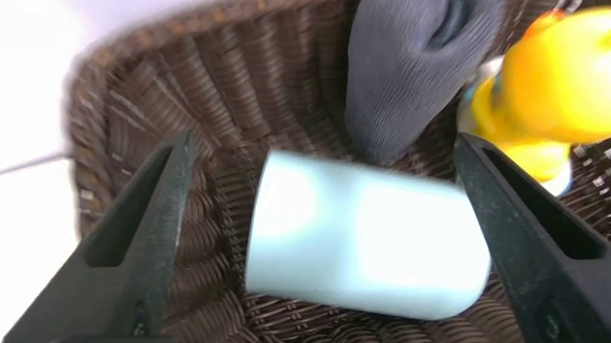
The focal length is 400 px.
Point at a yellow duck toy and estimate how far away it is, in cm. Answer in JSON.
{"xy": [580, 85], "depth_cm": 14.8}
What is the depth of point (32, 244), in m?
0.269
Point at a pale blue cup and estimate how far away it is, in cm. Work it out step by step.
Location: (368, 243)
Edges: (360, 309), (383, 170)
Apparent size = sqrt((383 - 360)**2 + (309 - 170)**2) = 141 px
Physical size ~ 6.7 cm
Distance = focal length * physical size / apparent size = 400 * 6.7 / 141 = 19.0 cm
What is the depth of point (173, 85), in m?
0.214
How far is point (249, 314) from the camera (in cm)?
22.9
